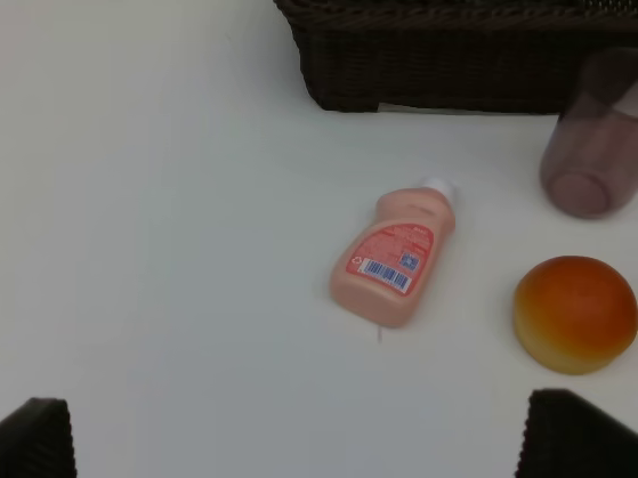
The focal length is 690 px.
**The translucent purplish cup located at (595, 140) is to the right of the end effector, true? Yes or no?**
Yes.

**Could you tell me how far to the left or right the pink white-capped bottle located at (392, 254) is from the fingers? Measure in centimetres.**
6.8 to the right

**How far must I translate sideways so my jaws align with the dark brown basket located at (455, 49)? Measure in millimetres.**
121 to the right

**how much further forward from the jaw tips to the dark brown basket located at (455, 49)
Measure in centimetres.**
39.4

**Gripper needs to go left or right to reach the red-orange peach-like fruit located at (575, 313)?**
right

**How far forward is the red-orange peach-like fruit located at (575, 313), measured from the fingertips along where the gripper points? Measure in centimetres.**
24.7

